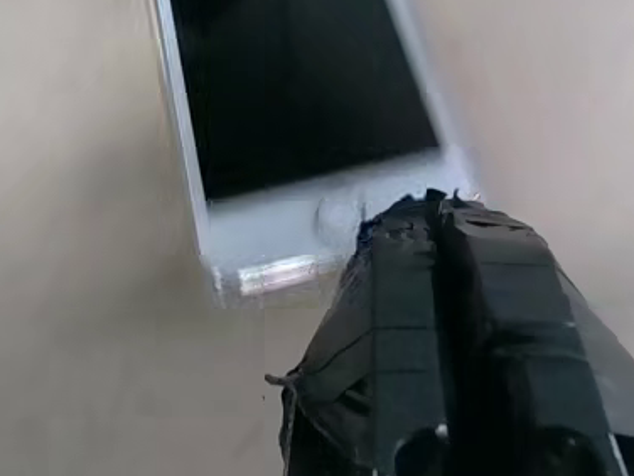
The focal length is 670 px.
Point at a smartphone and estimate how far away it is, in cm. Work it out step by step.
Position in the image: (351, 149)
Edges: (167, 91), (411, 13)
Span in pixels = sqrt((411 - 167)^2 + (91 - 13)^2) = 256 px
Actual span ≈ 6.0 cm
Distance = focal length * actual span / span in pixels = 670 * 6.0 / 256 = 15.7 cm
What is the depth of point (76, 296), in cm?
13.5
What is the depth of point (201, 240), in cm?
13.8
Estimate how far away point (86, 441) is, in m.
0.12
